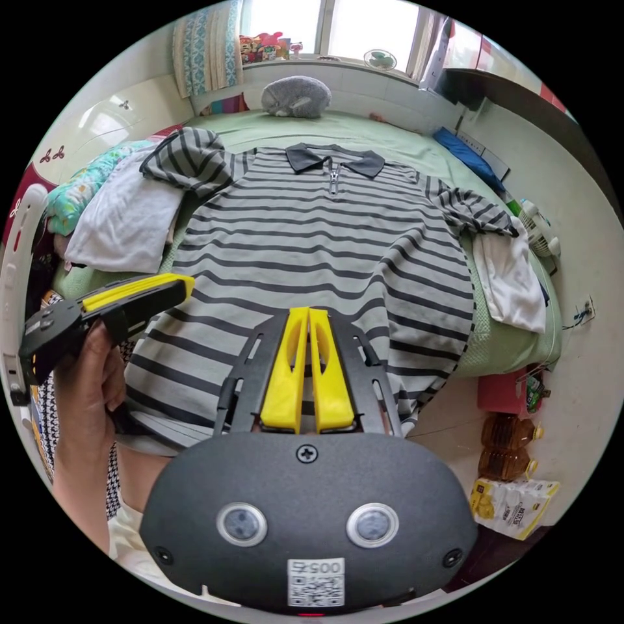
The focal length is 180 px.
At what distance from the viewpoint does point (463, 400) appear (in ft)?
1.986

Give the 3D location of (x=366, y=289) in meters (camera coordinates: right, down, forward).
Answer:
(0.067, -0.036, 0.227)

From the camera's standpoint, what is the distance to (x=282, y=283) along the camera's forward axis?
24.2 centimetres

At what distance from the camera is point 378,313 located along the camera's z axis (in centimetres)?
20.7

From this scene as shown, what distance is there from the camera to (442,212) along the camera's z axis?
283 millimetres

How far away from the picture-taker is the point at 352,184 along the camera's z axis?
0.319m

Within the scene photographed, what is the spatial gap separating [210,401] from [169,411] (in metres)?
0.061

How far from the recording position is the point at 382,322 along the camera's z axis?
20.4cm

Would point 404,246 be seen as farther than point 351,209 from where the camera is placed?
No

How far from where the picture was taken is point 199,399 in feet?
0.525

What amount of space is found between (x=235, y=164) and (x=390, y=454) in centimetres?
57.5

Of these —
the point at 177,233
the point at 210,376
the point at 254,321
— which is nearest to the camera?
the point at 210,376

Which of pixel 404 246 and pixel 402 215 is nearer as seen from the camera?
pixel 404 246

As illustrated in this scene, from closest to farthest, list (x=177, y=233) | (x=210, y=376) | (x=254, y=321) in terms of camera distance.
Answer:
(x=210, y=376) < (x=254, y=321) < (x=177, y=233)

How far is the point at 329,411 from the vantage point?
6.3 centimetres

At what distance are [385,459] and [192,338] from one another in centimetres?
22.2

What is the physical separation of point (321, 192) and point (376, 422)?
37.5 cm

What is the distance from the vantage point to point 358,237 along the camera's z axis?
0.871ft

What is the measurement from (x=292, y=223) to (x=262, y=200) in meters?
0.093

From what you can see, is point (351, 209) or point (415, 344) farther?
point (351, 209)

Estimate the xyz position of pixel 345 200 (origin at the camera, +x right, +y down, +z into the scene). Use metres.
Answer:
(0.059, -0.218, 0.297)

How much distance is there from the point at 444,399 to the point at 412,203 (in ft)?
2.462

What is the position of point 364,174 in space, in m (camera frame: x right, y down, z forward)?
(0.117, -0.333, 0.338)
